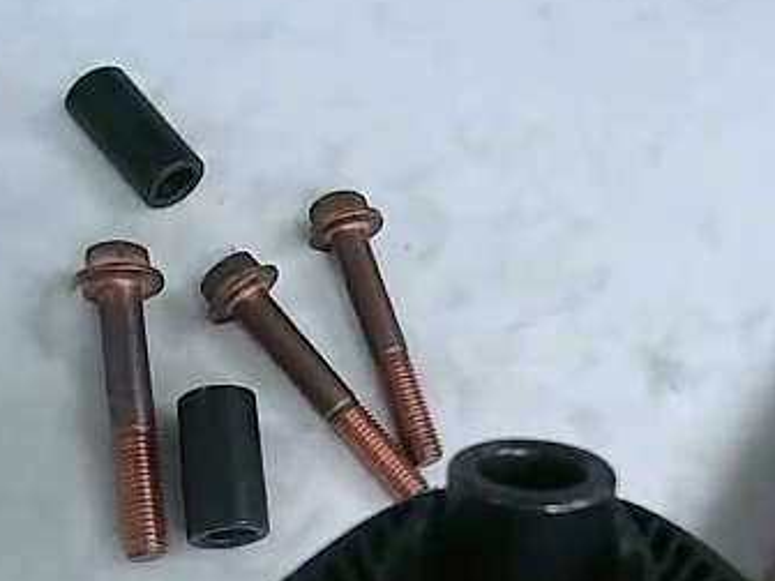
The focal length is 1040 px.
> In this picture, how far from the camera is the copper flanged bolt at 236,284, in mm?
Roughly 239 mm.
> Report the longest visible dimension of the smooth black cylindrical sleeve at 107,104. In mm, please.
Roughly 36 mm.
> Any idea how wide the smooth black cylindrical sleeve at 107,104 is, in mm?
Roughly 17 mm.
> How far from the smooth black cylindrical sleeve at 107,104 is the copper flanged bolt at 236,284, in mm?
Roughly 59 mm.
